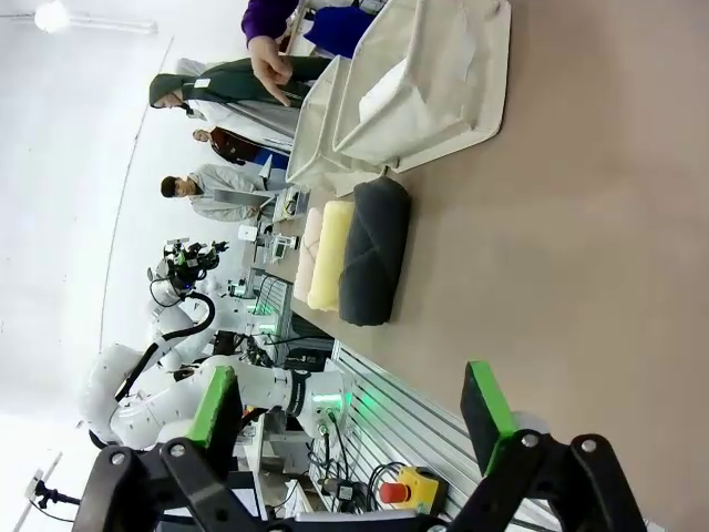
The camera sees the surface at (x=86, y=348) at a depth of 4269 millimeters.
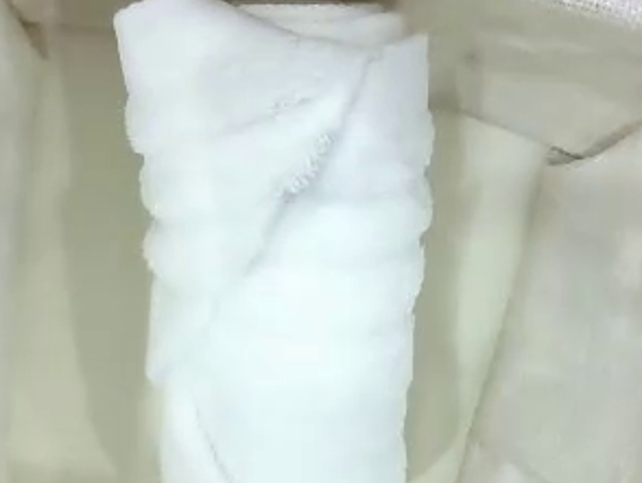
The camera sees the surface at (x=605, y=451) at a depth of 235 millimeters.
